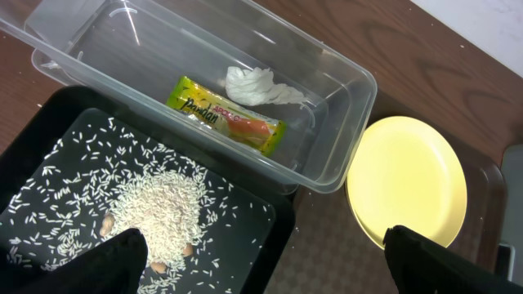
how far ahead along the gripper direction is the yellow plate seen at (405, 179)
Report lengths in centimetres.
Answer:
24 cm
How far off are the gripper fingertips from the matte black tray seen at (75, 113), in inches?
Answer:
11 in
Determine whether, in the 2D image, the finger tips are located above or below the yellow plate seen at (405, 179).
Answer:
below
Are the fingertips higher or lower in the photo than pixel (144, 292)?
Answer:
higher
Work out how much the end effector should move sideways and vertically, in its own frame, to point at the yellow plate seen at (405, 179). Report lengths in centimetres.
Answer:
20 cm right / 13 cm down
